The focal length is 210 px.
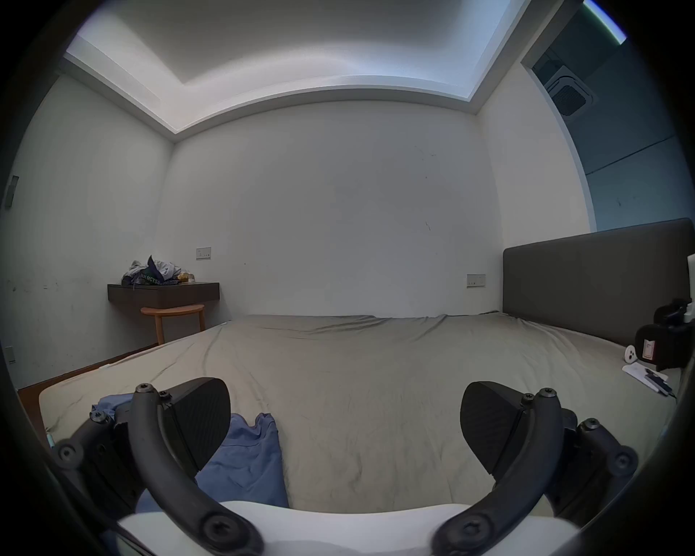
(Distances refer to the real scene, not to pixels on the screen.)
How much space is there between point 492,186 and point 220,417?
6.539ft

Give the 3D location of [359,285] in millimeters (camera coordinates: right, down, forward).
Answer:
(80, 45, 1416)

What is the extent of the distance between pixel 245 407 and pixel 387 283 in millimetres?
1179

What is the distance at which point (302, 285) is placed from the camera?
56.46 inches

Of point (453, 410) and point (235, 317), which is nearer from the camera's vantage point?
point (453, 410)

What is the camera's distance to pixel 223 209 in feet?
4.785

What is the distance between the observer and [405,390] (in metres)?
0.484

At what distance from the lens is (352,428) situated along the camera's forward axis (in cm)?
34.3

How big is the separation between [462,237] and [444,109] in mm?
1269

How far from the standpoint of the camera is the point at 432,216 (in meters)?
1.386

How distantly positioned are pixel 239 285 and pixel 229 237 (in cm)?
39.6

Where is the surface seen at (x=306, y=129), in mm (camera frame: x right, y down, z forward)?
(-352, -1256, 1417)

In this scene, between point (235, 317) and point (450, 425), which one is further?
point (235, 317)

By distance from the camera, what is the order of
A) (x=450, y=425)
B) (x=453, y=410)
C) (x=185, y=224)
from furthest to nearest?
(x=185, y=224) → (x=453, y=410) → (x=450, y=425)

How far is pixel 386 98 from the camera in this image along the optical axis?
134.1 centimetres

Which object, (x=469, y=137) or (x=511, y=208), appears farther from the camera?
(x=469, y=137)

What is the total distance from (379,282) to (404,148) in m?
1.083

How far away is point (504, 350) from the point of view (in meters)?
0.643

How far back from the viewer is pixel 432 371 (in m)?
0.571

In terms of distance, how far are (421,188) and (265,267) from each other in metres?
1.305

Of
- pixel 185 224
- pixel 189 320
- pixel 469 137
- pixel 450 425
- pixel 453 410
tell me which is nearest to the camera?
pixel 450 425

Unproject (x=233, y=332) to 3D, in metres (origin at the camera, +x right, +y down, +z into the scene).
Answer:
(-0.601, 0.282, 0.957)

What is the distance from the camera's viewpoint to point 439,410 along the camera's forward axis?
37.5 centimetres
